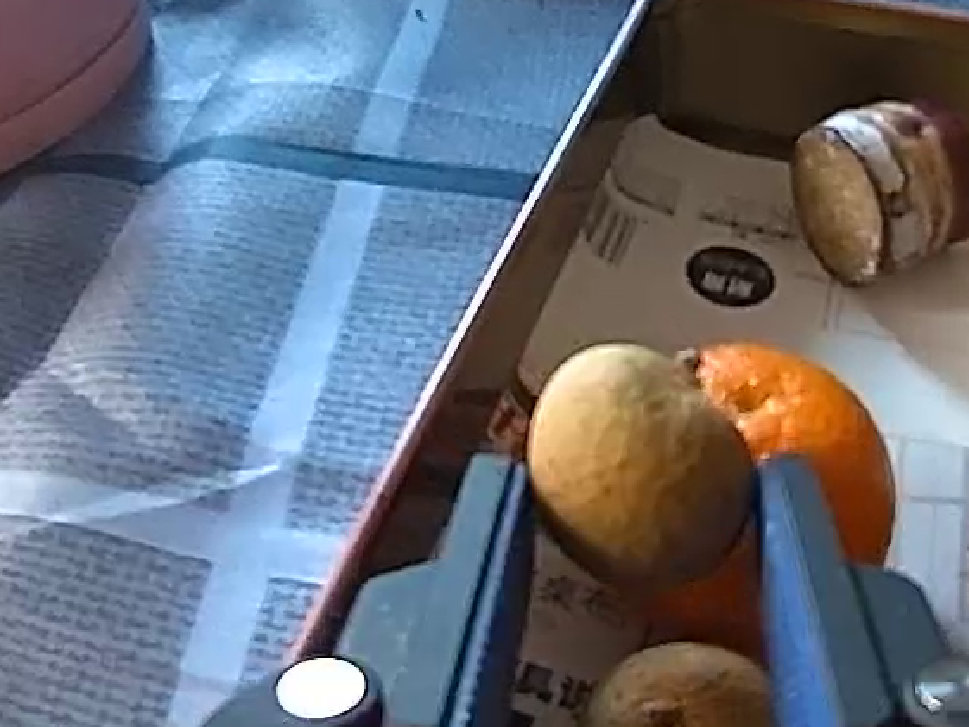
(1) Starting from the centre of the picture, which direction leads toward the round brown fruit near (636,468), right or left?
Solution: Right.
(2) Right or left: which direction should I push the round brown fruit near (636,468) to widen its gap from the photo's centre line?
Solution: Right.
